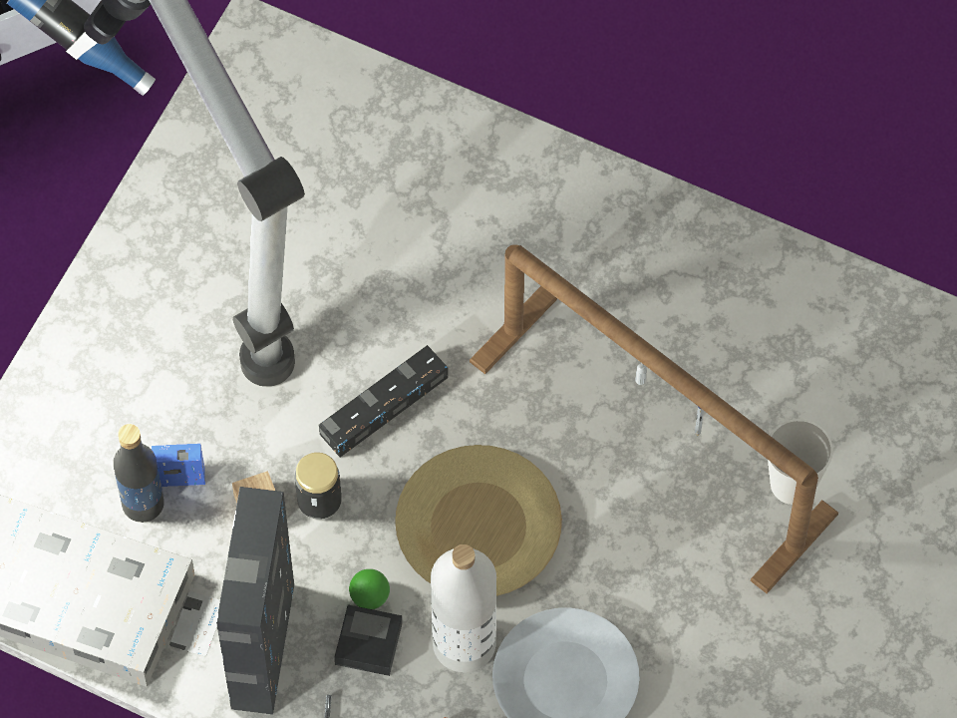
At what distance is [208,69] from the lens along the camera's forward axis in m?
4.874

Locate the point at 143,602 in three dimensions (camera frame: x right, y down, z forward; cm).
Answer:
(-46.2, 33.6, 512.7)

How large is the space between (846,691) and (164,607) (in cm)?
94.7

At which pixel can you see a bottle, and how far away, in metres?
(138, 477), 5.111 metres

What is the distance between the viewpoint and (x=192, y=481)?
206.79 inches

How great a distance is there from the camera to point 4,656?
19.740 ft

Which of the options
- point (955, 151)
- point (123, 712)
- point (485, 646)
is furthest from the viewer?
point (955, 151)

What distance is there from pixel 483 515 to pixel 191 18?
0.833m

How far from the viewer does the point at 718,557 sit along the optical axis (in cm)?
521.6

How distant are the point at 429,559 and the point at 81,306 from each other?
648 millimetres

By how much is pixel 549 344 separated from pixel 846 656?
631mm

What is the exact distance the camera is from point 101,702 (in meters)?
5.982

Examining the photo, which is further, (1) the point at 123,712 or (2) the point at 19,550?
(1) the point at 123,712

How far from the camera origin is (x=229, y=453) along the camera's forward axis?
5288mm

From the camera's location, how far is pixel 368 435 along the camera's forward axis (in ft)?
17.368

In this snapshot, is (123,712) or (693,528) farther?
(123,712)

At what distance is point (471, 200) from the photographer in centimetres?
546.7

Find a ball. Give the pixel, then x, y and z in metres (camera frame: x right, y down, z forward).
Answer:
(369, 588), at (-0.151, 0.317, 5.137)

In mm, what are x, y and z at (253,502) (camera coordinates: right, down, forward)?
(-296, 189, 4904)
